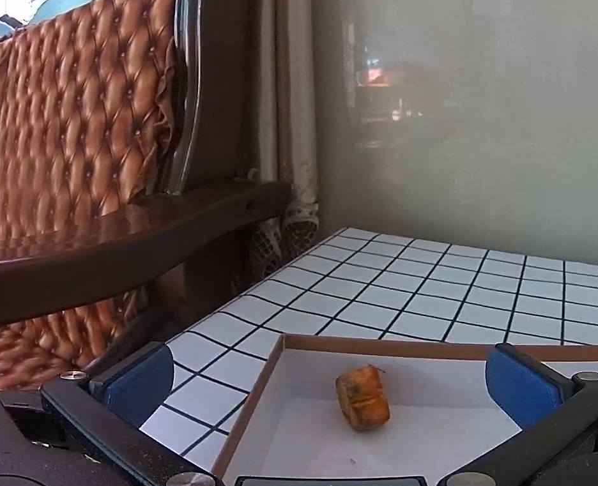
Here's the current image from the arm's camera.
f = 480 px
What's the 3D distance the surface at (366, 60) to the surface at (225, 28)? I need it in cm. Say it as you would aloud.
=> nineteen centimetres
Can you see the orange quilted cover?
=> yes
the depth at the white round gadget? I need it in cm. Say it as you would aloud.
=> not in view
